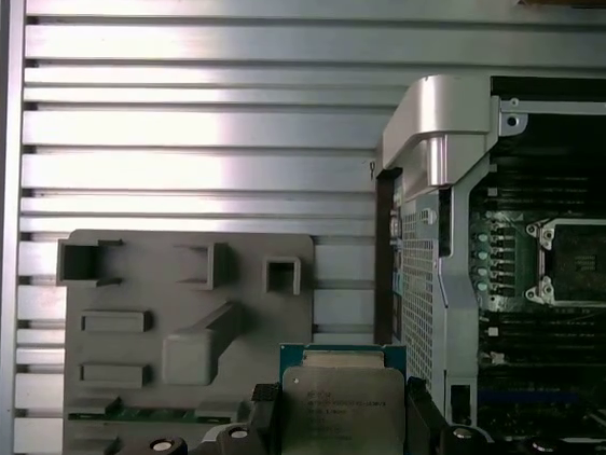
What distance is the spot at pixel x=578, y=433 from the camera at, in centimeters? 28.9 cm
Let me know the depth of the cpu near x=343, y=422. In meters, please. 0.147 m
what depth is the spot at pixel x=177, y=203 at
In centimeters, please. 39.3 cm
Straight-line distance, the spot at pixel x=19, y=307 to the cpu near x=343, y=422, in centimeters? 36.6 cm
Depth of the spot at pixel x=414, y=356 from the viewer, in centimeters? 28.2 cm
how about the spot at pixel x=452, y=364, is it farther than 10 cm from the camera yes
